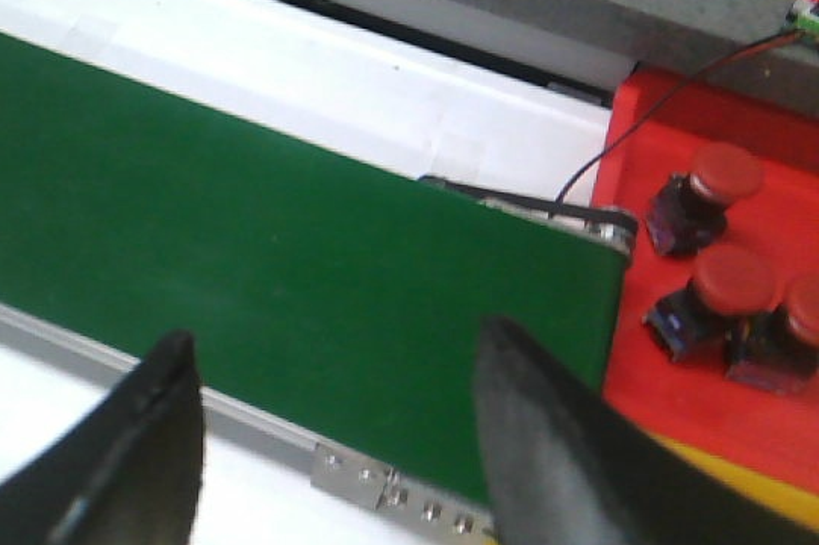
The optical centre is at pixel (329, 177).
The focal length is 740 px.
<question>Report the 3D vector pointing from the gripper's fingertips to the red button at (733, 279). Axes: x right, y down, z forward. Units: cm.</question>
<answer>(19.2, 1.7, 24.7)</answer>
